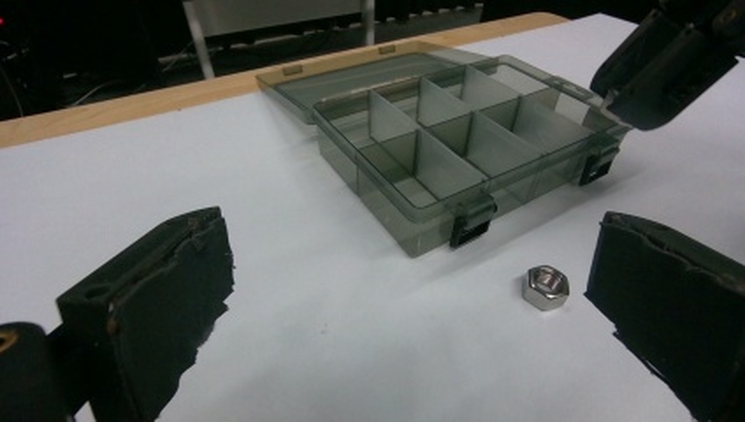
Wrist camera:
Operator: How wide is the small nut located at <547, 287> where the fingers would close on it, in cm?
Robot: About 2cm, judging by the image.
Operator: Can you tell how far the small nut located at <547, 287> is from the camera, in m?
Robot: The small nut located at <547, 287> sits about 0.20m away.
